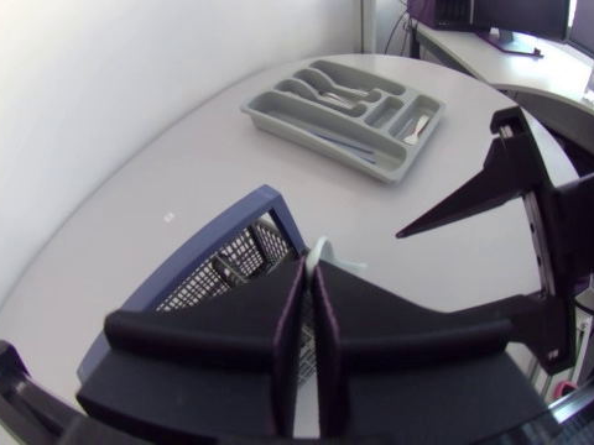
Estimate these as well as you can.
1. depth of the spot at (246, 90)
Somewhere near 27.5 inches.
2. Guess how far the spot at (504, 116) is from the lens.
The depth is 4.8 inches.
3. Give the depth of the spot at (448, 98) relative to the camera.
The spot at (448, 98) sits about 22.7 inches away.
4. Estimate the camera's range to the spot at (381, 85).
22.7 inches from the camera.
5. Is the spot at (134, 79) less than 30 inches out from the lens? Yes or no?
yes
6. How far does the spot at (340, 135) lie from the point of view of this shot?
20.6 inches.
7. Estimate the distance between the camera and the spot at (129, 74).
The depth is 19.6 inches.
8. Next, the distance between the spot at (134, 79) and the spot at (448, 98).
My estimate is 30.2 inches.
